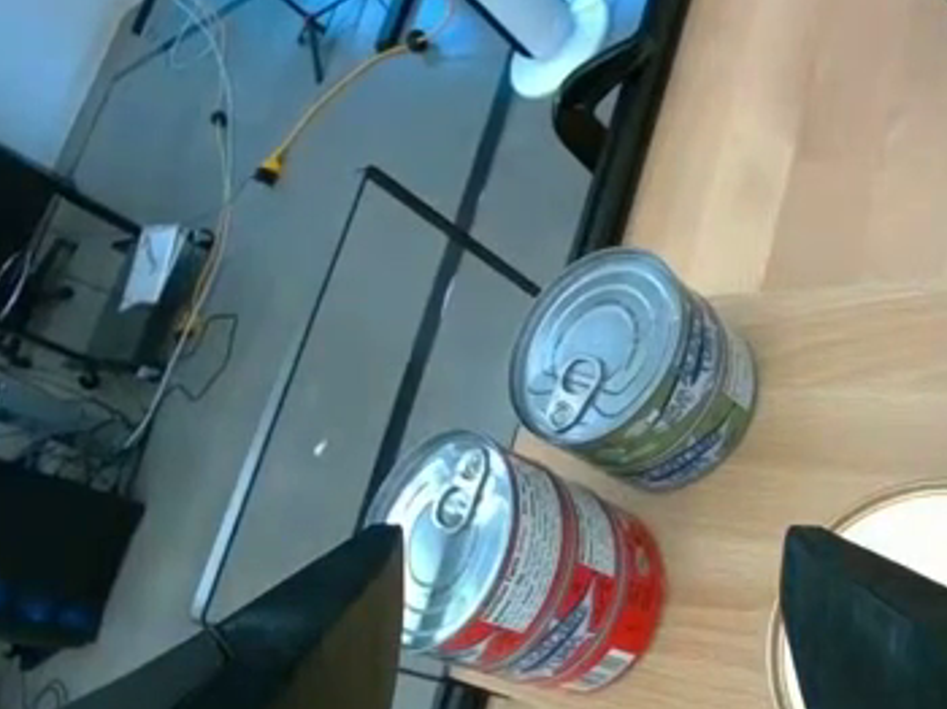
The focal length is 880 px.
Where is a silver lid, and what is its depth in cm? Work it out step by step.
Pixel: (602, 334)
Endpoints: (553, 439), (646, 253)
Apparent size = √((646 − 553)² + (439 − 253)²) = 208 px
True size ≈ 8.3 cm
Distance from the camera = focal length × true size ÷ apparent size = 880 × 8.3 ÷ 208 = 35.1 cm
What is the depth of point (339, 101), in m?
2.828
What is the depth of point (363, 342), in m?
2.226
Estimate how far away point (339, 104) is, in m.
2.818
